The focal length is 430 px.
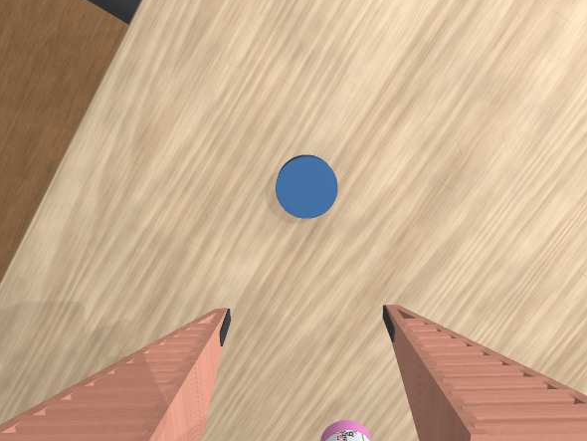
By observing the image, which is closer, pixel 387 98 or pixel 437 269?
pixel 387 98

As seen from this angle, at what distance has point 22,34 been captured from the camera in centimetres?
95.8

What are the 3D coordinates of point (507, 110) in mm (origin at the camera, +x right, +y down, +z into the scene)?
(187, -96, 371)

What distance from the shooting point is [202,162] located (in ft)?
1.257

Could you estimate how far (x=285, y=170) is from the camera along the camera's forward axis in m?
0.357

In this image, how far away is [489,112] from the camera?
372 mm

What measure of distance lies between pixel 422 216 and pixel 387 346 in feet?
0.438

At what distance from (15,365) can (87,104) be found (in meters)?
0.723

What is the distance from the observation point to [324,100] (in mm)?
370

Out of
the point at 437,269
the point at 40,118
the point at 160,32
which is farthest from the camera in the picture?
the point at 40,118

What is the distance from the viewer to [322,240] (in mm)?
398

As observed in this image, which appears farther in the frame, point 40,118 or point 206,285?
point 40,118

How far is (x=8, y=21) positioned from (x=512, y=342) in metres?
1.141

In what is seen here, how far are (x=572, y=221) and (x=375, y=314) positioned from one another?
20.1cm

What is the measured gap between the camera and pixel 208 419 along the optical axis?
440 millimetres

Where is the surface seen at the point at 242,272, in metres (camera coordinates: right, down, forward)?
(-0.048, 0.049, 0.405)

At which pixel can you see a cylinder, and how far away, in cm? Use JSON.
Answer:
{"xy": [306, 186], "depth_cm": 36.0}

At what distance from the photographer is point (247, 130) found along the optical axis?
0.377 meters
